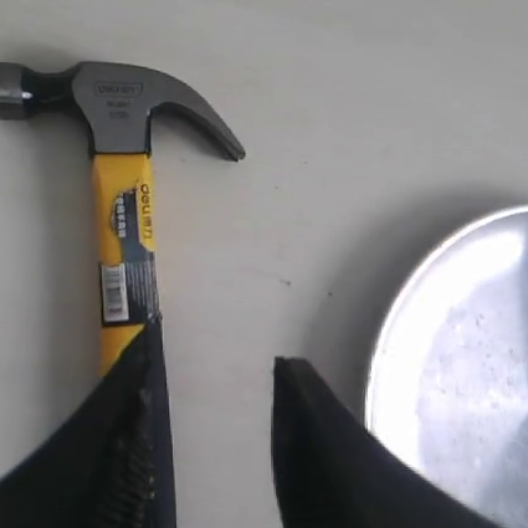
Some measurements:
Operator: In a left-to-right scan of the image, is the hammer at 116,98 met after or before the midpoint?
Robot: before
Operator: Which vertical line of a 3x3 composition grid lies farther from the shiny plate at 488,396: left or right?
Robot: left
